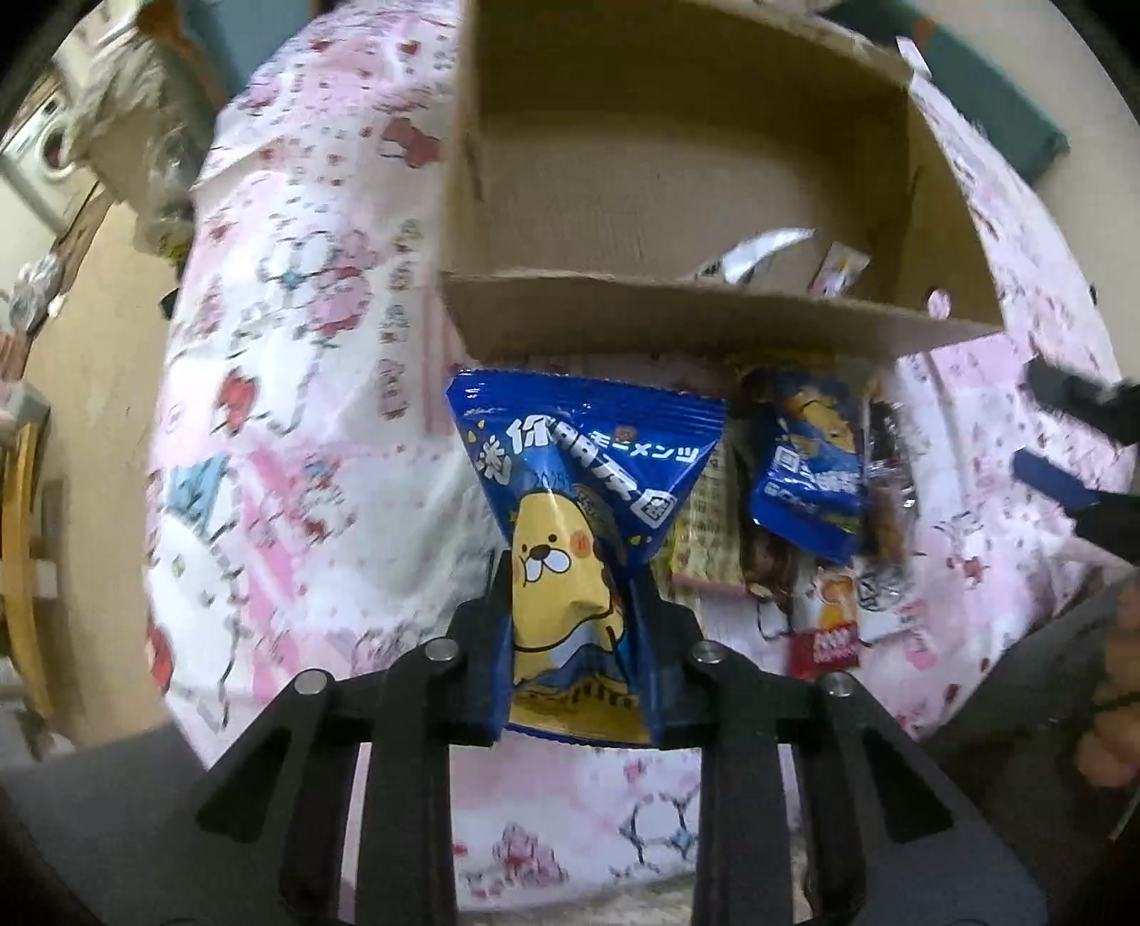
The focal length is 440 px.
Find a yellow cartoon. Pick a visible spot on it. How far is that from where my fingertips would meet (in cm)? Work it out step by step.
Where the fingertips would meet: pixel (572, 571), depth ≈ 13.1 cm
Yellow cartoon: pixel (563, 599), depth ≈ 8.8 cm
Ahead = object depth - fingertip depth = 8.8 - 13.1 = -4.3 cm
Right of the fingertips ≈ -0.2 cm
Down from the fingertips ≈ -0.5 cm
Straight-line distance = √(ahead² + right² + down²) = √((-4.3)² + (-0.2)² + (-0.5)²) = 4.3 cm
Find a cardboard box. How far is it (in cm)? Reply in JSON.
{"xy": [623, 139], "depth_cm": 22.2}
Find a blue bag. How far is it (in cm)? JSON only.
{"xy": [588, 471], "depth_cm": 10.6}
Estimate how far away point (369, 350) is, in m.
0.195
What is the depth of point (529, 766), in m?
0.150
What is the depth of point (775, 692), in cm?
6.8
